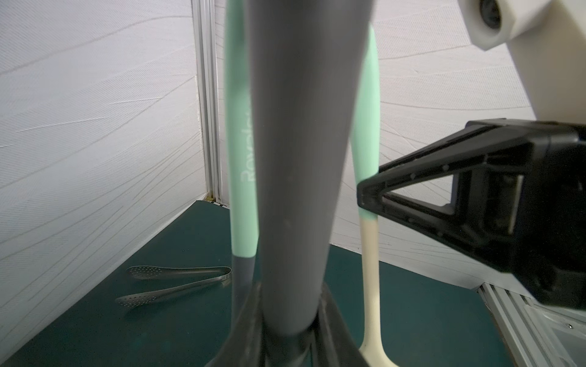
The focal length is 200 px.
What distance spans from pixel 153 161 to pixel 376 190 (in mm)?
438

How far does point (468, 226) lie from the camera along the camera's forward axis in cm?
10.7

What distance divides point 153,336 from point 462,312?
1.825ft

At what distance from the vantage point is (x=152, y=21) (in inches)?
13.36

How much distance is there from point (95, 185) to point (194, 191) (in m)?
0.234

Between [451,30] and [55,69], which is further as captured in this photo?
[451,30]

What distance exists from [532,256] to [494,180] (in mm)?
35

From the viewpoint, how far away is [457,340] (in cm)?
36.3

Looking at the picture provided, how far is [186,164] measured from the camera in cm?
49.7

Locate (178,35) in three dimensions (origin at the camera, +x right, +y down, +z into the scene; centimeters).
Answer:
(-21.2, -25.2, 39.0)

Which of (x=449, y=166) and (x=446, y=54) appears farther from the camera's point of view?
(x=446, y=54)

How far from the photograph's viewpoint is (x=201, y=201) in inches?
22.33

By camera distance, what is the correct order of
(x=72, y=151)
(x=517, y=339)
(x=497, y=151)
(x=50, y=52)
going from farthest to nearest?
(x=517, y=339) → (x=72, y=151) → (x=50, y=52) → (x=497, y=151)

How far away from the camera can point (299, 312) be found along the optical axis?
0.198 feet

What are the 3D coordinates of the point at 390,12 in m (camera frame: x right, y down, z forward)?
(0.162, -0.250, 0.331)

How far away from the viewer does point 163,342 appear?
11.99 inches

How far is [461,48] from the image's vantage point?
1.048 ft

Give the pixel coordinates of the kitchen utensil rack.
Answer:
(294, 159)
